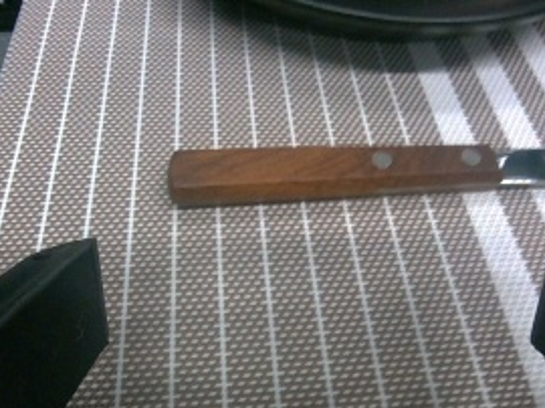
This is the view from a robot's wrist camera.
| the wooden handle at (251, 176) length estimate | 10 centimeters. |
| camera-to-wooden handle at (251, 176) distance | 12 centimeters. |
